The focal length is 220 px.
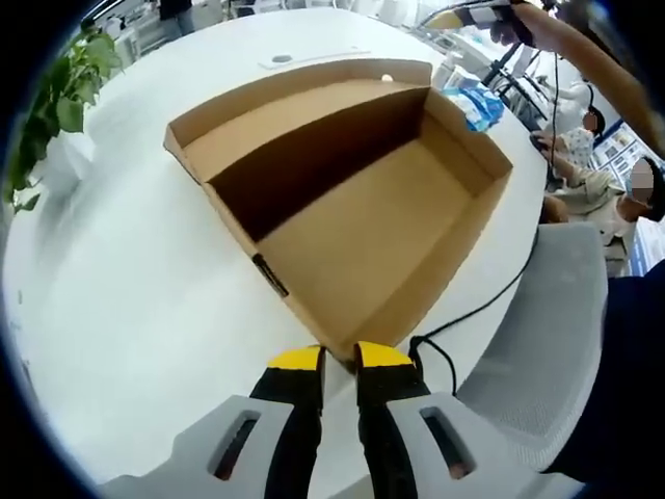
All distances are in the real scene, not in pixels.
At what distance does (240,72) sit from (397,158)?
13.41 inches

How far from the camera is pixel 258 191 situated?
0.173 metres

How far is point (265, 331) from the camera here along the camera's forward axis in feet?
0.593

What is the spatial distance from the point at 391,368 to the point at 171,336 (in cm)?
20.6

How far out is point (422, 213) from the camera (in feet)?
0.818

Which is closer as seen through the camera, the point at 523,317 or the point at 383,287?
the point at 383,287

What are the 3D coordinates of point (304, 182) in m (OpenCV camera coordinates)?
(-0.036, -0.066, 0.215)

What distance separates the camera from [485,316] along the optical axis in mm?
230

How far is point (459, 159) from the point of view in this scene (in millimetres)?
259

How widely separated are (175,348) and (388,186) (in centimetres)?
29.6

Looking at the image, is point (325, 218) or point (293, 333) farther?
point (325, 218)

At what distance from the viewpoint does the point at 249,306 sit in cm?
18.4

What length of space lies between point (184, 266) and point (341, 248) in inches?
6.40

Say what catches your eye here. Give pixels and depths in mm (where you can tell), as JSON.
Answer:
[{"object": "white table", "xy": [134, 301]}, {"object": "grey chair", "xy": [540, 343]}, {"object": "black cable", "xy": [488, 301]}, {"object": "blue packet", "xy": [473, 102], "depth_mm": 340}]

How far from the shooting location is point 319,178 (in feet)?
0.746

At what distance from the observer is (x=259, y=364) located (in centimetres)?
17.0

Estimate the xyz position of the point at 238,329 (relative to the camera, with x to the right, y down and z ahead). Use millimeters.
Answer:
(-93, 74, 176)

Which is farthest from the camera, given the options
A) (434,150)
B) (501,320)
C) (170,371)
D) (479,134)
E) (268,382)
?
(434,150)
